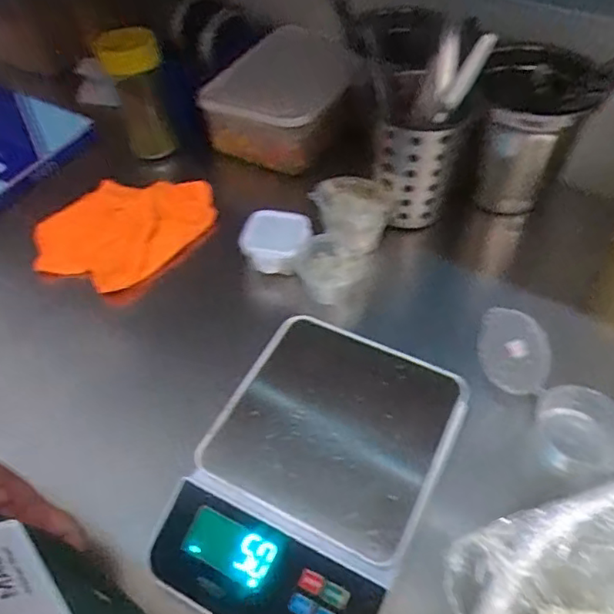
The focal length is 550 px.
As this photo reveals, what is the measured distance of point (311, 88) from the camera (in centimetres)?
83.0

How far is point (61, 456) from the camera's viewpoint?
0.902 metres

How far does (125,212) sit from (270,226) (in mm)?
158

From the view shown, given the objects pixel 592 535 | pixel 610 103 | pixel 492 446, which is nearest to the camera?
pixel 592 535

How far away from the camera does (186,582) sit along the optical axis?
363mm

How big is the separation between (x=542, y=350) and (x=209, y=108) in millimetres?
441

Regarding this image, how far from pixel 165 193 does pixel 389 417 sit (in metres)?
0.340

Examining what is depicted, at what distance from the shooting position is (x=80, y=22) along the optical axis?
0.627m

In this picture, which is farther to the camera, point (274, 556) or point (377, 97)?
point (377, 97)

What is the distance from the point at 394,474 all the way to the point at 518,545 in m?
0.363

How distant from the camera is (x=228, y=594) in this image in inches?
14.05

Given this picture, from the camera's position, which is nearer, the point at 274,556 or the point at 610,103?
the point at 274,556

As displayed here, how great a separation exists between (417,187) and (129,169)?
35.1 cm

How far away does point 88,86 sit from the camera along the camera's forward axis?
2.457 ft

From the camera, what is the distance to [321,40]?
0.742 meters

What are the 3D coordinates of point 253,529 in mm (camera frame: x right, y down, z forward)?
(-36, 147, 368)

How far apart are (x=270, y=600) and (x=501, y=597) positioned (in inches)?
6.09

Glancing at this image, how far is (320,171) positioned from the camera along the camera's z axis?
0.659m

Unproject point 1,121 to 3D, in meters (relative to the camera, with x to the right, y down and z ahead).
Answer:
(-0.409, -0.249, 0.743)

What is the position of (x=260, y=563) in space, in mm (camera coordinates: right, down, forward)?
(-30, 166, 359)

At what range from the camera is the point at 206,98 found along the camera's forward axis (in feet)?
2.133

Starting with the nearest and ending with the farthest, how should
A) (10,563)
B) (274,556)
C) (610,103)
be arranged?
1. (10,563)
2. (274,556)
3. (610,103)
